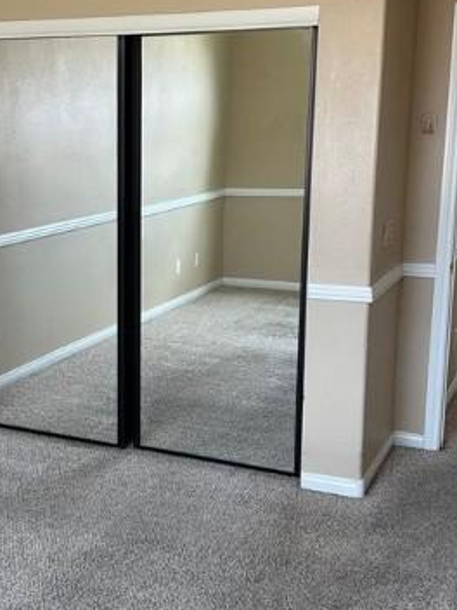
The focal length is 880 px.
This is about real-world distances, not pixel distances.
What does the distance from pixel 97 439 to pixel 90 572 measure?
122 cm

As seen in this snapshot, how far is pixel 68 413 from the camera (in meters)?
4.29

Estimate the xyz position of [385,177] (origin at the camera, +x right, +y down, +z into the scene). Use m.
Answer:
(0.63, -0.52, 3.69)

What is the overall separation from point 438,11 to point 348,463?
197 centimetres

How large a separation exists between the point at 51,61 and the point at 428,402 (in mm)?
2380

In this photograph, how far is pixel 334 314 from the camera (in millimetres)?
3657

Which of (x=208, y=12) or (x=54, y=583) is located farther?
(x=208, y=12)

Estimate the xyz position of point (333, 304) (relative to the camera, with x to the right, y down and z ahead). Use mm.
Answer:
(418, -3, 3646)

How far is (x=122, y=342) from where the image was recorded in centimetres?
412

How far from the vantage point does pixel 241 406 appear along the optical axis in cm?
409

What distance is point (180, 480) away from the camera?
150 inches

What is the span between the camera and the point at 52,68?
156 inches

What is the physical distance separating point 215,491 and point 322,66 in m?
1.78

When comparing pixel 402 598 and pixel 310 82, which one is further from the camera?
pixel 310 82

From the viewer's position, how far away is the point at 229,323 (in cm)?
403

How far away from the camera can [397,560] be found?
324 centimetres

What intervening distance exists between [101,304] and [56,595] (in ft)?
5.24

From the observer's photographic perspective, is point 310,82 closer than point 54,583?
No

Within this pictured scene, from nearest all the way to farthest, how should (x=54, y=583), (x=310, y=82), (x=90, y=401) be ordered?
(x=54, y=583) → (x=310, y=82) → (x=90, y=401)

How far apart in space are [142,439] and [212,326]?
64 cm

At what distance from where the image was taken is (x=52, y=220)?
4.18 metres

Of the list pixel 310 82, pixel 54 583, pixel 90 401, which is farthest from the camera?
pixel 90 401

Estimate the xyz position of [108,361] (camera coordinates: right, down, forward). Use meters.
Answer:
(-0.58, 0.27, 4.19)
